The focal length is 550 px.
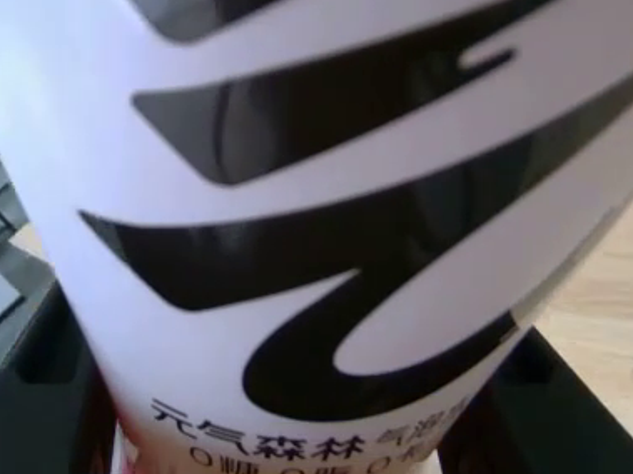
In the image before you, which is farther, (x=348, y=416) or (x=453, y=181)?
(x=348, y=416)

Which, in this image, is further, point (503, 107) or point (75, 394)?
point (75, 394)

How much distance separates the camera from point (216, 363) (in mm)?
59

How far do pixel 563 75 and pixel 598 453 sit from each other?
5.3 centimetres

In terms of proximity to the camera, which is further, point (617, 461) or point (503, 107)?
point (617, 461)

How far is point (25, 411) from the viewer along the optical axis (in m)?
0.07

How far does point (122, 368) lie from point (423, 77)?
0.05 m

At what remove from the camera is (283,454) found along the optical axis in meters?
0.07

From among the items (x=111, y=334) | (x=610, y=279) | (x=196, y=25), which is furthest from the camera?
(x=610, y=279)

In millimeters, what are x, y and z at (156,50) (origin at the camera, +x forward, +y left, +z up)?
(38, 11, 13)

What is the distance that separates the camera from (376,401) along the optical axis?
0.07m

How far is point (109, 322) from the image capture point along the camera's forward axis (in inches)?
2.37

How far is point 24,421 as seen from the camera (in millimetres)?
66

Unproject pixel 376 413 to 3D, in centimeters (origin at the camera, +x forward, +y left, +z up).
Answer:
(6.8, -0.7, -2.1)

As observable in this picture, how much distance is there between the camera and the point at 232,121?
0.134ft

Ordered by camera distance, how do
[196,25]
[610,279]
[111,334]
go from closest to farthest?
1. [196,25]
2. [111,334]
3. [610,279]

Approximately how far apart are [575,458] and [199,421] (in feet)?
0.15

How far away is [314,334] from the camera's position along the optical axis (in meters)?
0.06

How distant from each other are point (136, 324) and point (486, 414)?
53 millimetres

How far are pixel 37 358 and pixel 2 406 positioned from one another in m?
0.01

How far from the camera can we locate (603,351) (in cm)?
29.8

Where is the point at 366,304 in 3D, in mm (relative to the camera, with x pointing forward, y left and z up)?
(54, -5, -7)
